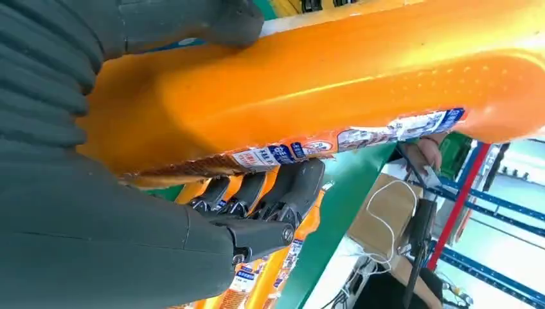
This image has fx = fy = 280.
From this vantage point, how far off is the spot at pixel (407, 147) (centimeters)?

approximately 85.6 centimeters

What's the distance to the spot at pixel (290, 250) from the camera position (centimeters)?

approximately 43.0 centimeters

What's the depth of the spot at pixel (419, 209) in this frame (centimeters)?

approximately 75.6 centimeters

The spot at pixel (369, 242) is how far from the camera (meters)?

approximately 0.750 meters

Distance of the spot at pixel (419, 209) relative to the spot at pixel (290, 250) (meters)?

approximately 0.497 meters

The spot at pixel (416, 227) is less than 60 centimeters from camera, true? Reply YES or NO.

NO

